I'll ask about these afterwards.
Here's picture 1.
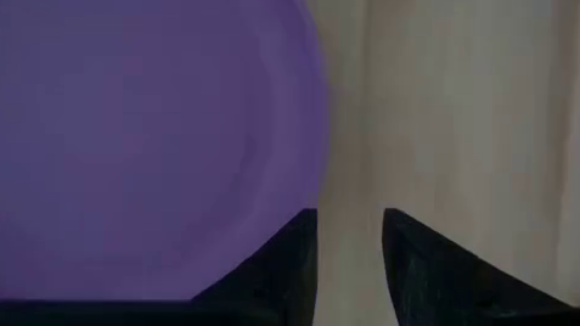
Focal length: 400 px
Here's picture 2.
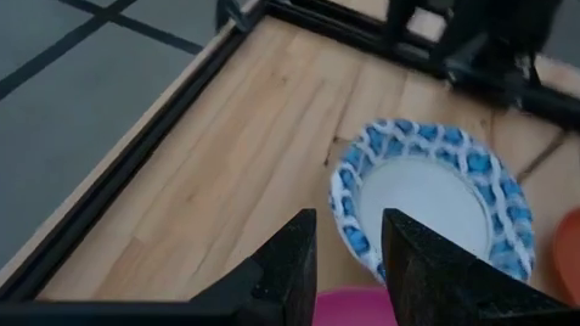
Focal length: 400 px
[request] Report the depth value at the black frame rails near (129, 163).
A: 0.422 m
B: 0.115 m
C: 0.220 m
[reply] A
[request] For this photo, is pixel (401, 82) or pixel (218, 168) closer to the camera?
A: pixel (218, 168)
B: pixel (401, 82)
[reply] A
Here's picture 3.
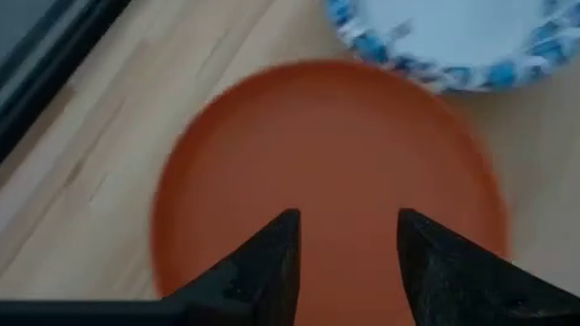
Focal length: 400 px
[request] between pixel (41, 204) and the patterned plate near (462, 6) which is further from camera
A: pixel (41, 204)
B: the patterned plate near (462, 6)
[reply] A
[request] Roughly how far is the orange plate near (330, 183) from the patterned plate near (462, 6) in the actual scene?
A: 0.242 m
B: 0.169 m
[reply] B
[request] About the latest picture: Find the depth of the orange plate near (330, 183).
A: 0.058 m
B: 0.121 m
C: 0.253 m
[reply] C
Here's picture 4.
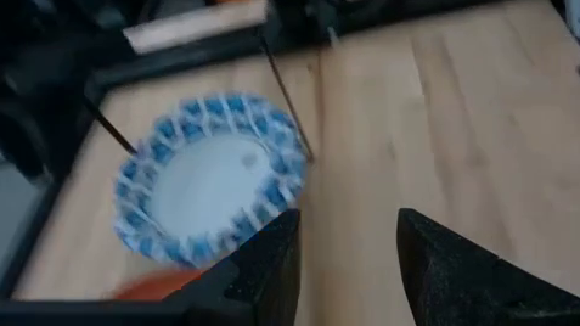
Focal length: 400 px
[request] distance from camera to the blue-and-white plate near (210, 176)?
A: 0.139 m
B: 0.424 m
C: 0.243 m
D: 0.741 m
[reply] B
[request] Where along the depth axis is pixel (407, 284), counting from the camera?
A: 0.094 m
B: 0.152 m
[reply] A
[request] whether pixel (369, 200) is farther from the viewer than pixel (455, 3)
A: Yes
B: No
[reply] B
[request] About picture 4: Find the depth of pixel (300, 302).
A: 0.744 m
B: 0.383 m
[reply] B
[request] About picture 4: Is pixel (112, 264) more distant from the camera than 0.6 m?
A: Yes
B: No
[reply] B
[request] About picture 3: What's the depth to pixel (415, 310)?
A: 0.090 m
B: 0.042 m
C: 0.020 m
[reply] A
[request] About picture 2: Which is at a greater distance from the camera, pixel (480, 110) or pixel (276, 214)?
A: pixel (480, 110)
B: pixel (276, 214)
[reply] A
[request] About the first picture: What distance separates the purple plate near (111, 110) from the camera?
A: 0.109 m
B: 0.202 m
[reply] B
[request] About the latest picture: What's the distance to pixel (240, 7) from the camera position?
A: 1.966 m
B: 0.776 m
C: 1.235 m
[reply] B
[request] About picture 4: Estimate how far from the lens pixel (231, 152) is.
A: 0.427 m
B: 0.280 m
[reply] A
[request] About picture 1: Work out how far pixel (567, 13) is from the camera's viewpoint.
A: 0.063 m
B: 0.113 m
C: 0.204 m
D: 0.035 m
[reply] C
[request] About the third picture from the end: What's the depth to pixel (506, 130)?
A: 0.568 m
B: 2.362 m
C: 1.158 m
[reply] A
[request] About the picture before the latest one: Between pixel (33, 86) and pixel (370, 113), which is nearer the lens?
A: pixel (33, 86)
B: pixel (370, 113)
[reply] B
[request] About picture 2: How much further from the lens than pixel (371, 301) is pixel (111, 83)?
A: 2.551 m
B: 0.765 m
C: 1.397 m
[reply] C
